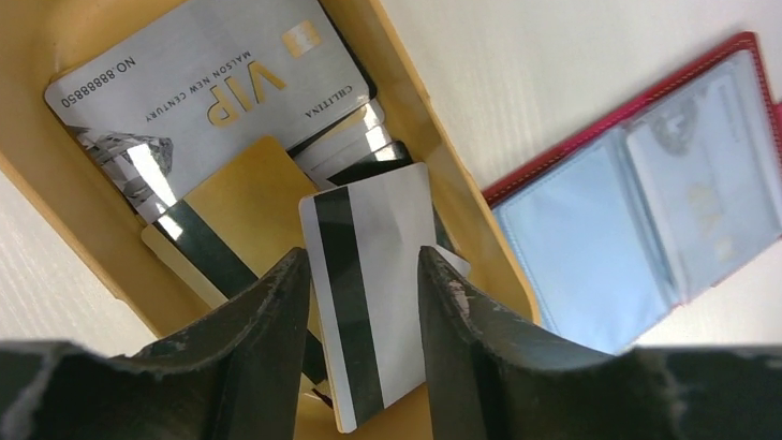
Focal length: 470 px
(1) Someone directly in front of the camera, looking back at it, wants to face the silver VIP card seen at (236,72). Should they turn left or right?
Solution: Right
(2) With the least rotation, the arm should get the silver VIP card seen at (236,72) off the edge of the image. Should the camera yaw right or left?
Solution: Right
